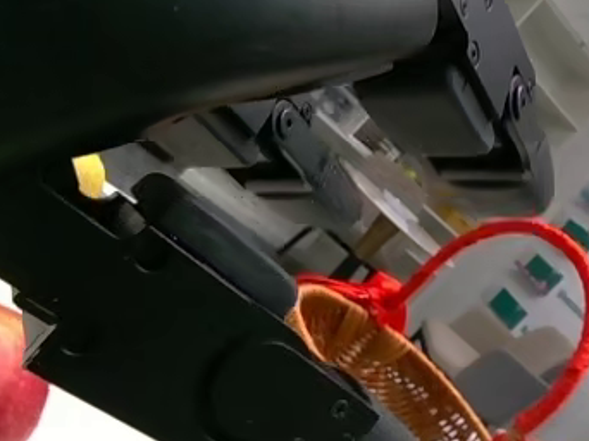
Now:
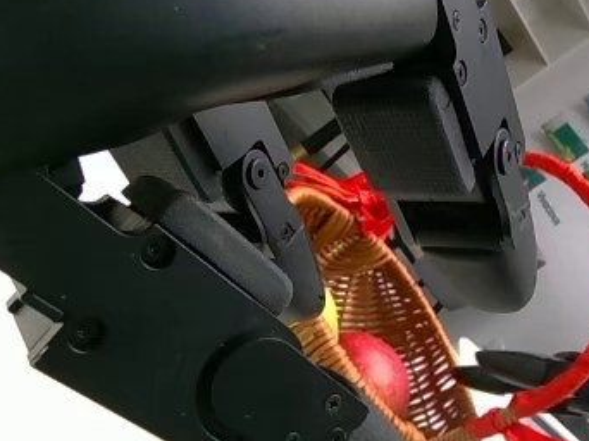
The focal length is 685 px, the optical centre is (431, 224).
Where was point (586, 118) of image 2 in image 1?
[588, 210]
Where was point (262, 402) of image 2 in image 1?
on the gripper
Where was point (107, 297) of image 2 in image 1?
on the gripper
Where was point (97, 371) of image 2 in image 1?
on the gripper
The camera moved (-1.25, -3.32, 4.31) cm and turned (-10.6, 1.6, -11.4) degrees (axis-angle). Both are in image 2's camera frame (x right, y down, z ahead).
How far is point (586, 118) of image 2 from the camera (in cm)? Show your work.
Same point in image 1: (588, 210)
Lens distortion: small
Without the rotation = (588, 210) rotated by (10.6, -1.6, 11.4) degrees = (583, 113)
Disparity in y = 113 - 118 = -5 px, too small to triangulate
Depth by eye ≈ 381.3 cm
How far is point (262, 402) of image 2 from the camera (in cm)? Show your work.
Same point in image 1: it moves with the camera, so can't triangulate
Depth by eye ≈ 9.8 cm
